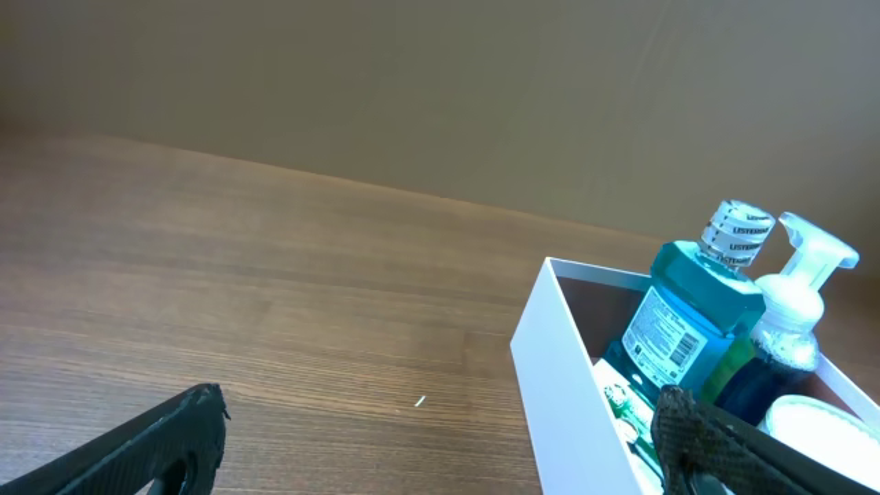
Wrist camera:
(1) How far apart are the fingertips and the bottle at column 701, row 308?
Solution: about 0.258 metres
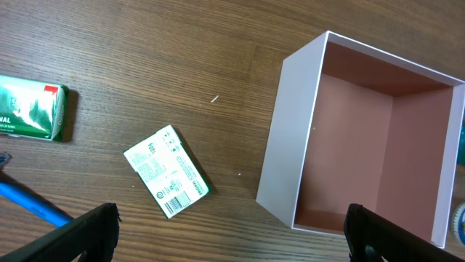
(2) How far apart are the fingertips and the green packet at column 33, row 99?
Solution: about 0.235 metres
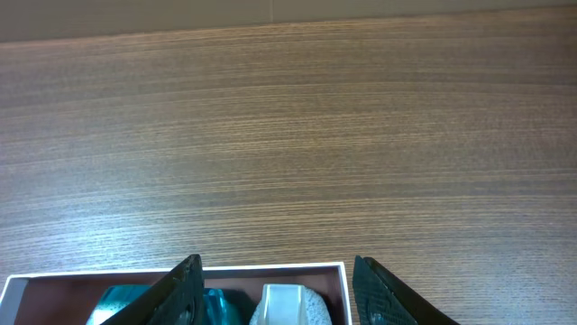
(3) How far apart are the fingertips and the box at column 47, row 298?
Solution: about 0.165 metres
